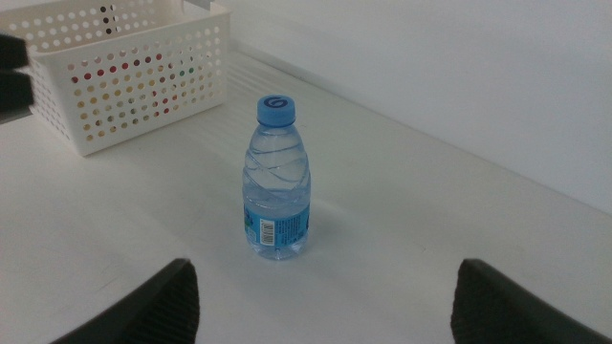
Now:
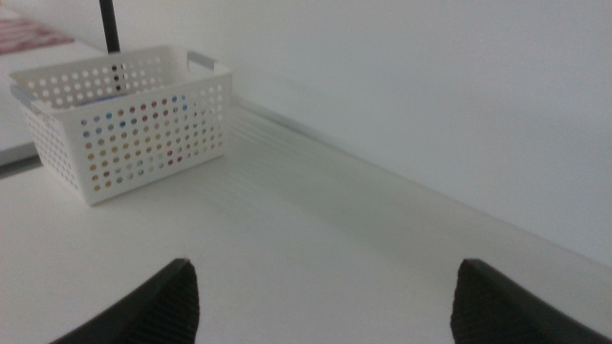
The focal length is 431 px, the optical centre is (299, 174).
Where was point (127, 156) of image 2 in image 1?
[120, 103]
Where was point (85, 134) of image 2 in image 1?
[73, 80]
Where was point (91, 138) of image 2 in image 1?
[80, 84]
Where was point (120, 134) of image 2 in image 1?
[111, 80]
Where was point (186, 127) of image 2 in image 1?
[182, 73]
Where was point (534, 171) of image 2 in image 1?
[552, 119]
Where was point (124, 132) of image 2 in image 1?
[115, 77]
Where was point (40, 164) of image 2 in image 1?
[29, 113]
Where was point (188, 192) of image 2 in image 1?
[186, 142]
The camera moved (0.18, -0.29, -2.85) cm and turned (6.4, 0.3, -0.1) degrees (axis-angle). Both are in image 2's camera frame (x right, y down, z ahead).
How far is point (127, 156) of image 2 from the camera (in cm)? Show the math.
Same point in image 1: (120, 103)
Lens distortion: small
Without the rotation = (120, 103) rotated by (-6.4, -0.3, 0.1) degrees = (120, 151)
Shift in x = 120 - 127 = -7 px, too small to triangulate
Depth by eye ~ 58.3 cm
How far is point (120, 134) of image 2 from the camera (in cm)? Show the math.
Same point in image 1: (111, 80)
Lens distortion: small
Without the rotation = (111, 80) rotated by (-6.4, -0.3, 0.1) degrees = (112, 129)
Shift in x = 112 - 120 = -8 px, too small to triangulate
Depth by eye ~ 55.9 cm
